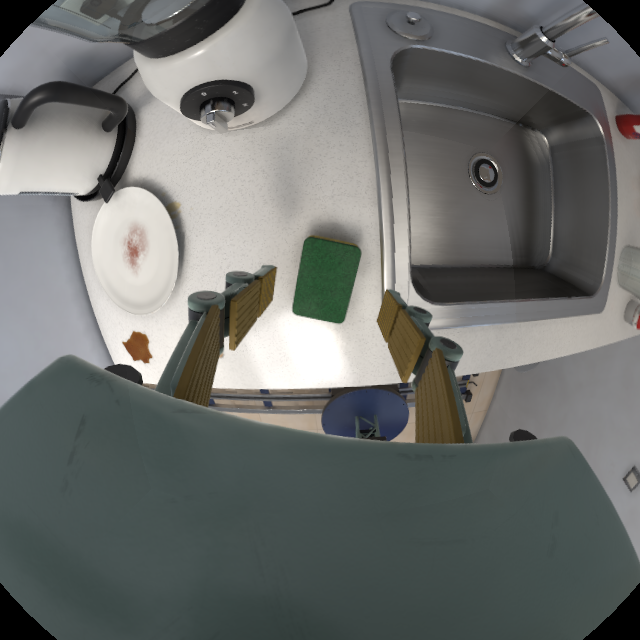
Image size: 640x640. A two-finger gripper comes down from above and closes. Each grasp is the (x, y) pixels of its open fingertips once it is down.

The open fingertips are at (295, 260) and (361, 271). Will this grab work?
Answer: Yes

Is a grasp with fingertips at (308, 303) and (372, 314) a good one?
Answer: No

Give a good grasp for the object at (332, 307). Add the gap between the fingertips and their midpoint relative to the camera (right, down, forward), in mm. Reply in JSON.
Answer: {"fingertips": [[291, 270], [360, 284]], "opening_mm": 87, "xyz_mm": [8, -52, 300]}

